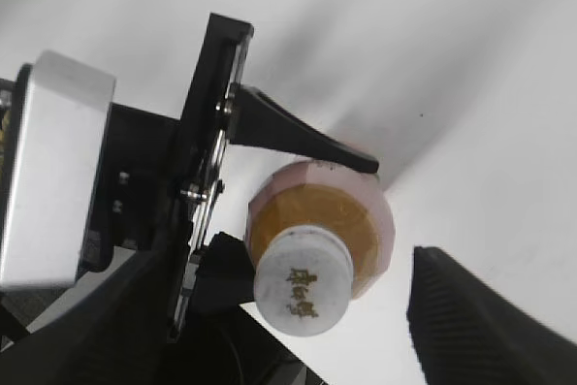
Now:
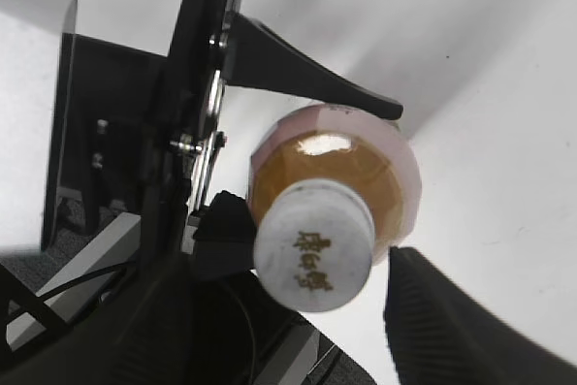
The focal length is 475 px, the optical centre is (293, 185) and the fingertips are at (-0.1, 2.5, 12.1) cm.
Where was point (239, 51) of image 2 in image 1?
[241, 117]
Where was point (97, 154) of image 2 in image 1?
[117, 201]
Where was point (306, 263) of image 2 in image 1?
[297, 294]
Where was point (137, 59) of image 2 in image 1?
[154, 122]
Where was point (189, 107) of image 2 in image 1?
[196, 160]
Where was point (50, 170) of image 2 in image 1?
[88, 216]
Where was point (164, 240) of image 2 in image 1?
[168, 276]
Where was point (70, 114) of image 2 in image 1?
[101, 170]
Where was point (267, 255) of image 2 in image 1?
[264, 288]
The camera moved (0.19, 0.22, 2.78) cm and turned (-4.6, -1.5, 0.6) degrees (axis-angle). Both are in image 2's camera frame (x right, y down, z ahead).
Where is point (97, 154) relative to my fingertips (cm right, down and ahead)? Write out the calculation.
Match in image 1: (117, 201)
Lens distortion: small
With the camera's turn undone = (117, 201) rotated by (4.6, 1.5, -0.6) degrees = (131, 165)
Disparity in x = 131 - 97 = 34 px
Pixels from centre = 131 - 293 = -162 px
Depth = (focal length * move right - pixels from centre * move ahead) / disparity = (475 * 0.19 - (-162) * 2.78) / 34 = (90.25 - (-450.36)) / 34 = 540.61 / 34 = 15.9 cm
Right of the camera = (x - centre x) * depth / focal length = (97 - 293) * 15.9 / 475 = -6.6 cm
Down from the camera = (y - centre y) * depth / focal length = (154 - 185) * 15.9 / 475 = -1.0 cm
Offset = (right, down, depth) - fingertips = (-6.6, -1.0, 15.9) - (-0.1, 2.5, 12.1) = (-6.5, -3.5, 3.8) cm
Would closing now pinch that exact spot? no
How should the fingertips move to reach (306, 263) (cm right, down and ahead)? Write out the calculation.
Match in image 1: (297, 294)
Lens distortion: small
With the camera's turn undone = (297, 294) rotated by (4.6, 1.5, -0.6) degrees = (310, 254)
Disparity in y = 254 - 263 = -9 px, too small to triangulate
Estimated depth: about 10.7 cm
Right of the camera = (x - centre x) * depth / focal length = (306 - 293) * 10.7 / 475 = 0.3 cm
Down from the camera = (y - centre y) * depth / focal length = (263 - 185) * 10.7 / 475 = 1.8 cm
Offset = (right, down, depth) - fingertips = (0.3, 1.8, 10.7) - (-0.1, 2.5, 12.1) = (0.4, -0.7, -1.4) cm
Would closing now pinch that exact spot? maybe
